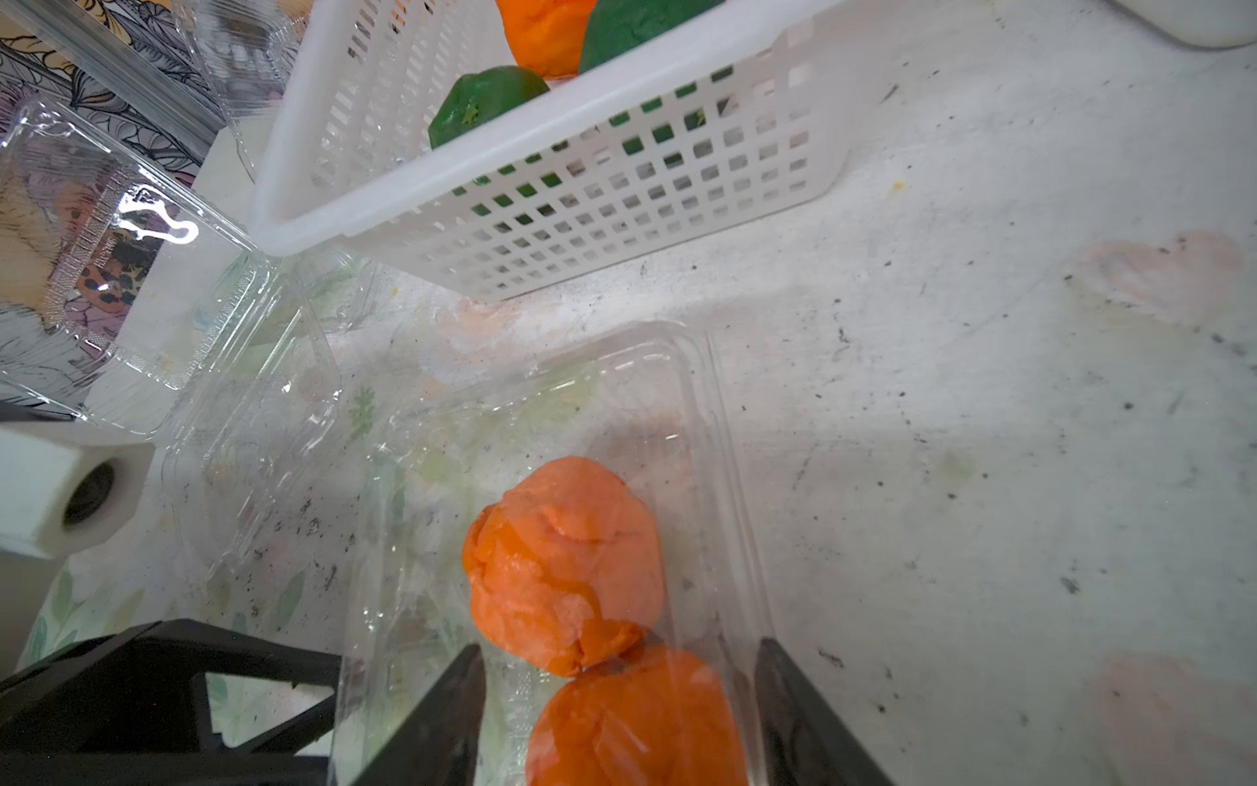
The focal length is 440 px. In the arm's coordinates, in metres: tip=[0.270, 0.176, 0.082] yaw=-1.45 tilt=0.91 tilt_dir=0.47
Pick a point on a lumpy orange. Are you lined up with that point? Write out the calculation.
Lumpy orange: pixel (635, 727)
Where the gripper would land if lowered vertically: (702, 634)
Gap right in the image ≈ -0.006 m
Gap up in the image ≈ -0.016 m
Image right, in the arm's axes = (cos(yaw), sin(yaw)) = (cos(-1.45), sin(-1.45)) = (0.121, -0.993)
Image up, in the arm's axes = (-sin(yaw), cos(yaw)) = (0.993, 0.121)
Move = gap right × image right + gap up × image up = -0.006 × (0.121, -0.993) + (-0.016) × (0.993, 0.121) = (-0.017, 0.004) m
New position = tip + move = (0.270, 0.176) + (-0.017, 0.004) = (0.253, 0.180) m
Length of the move = √((-0.017)² + 0.004²) = 0.017 m
Lined up (within 0.02 m)? 0.017 < 0.02, so yes
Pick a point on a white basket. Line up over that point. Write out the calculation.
White basket: pixel (613, 178)
Where the gripper would land if lowered vertically: (702, 634)
Gap right in the image ≈ -0.009 m
Gap up in the image ≈ 0.147 m
Image right, in the arm's axes = (cos(yaw), sin(yaw)) = (cos(-1.45), sin(-1.45)) = (0.121, -0.993)
Image up, in the arm's axes = (-sin(yaw), cos(yaw)) = (0.993, 0.121)
Move = gap right × image right + gap up × image up = -0.009 × (0.121, -0.993) + 0.147 × (0.993, 0.121) = (0.145, 0.027) m
New position = tip + move = (0.270, 0.176) + (0.145, 0.027) = (0.415, 0.203) m
Length of the move = √(0.145² + 0.027²) = 0.147 m
Lined up to begin with (within 0.02 m)? 0.147 ≥ 0.02, so no
